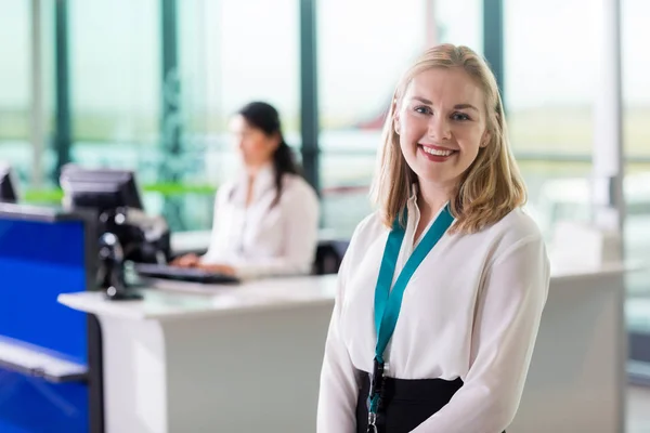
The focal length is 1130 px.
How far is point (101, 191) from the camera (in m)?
4.516
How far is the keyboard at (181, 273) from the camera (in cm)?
426.6
